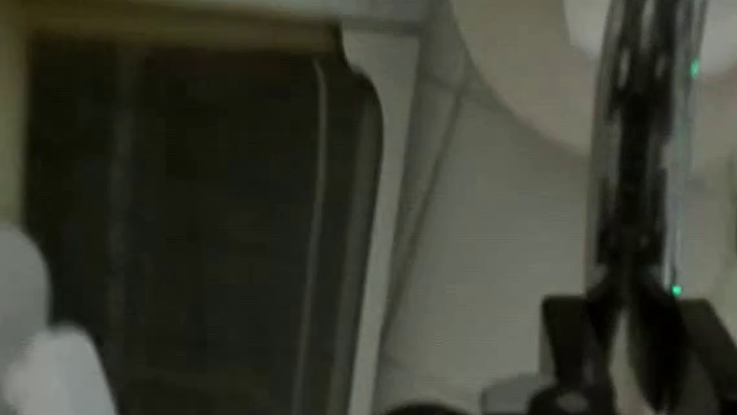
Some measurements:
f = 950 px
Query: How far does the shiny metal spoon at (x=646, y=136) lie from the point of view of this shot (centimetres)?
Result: Looks like 17 centimeters.
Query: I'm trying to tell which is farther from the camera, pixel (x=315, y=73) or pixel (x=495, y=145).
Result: Pixel (x=495, y=145) is the farther one.
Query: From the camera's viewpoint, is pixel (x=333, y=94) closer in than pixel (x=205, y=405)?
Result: Yes.
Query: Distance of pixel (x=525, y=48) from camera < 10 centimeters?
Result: No.
